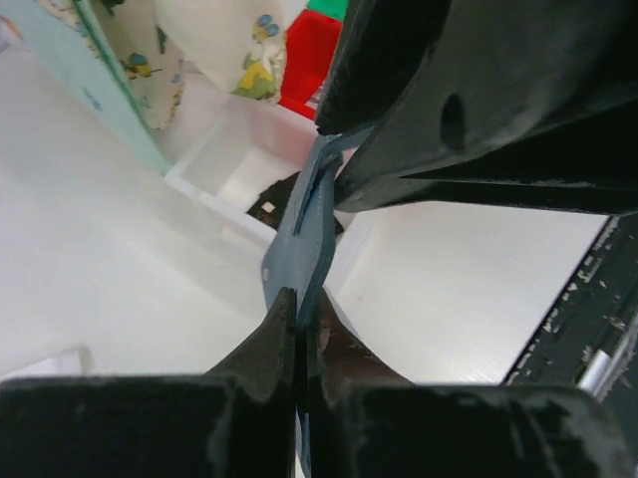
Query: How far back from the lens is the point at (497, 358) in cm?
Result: Approximately 39.2 centimetres
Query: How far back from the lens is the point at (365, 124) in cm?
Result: Approximately 12.9 centimetres
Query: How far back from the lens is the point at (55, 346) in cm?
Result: Approximately 40.1 centimetres
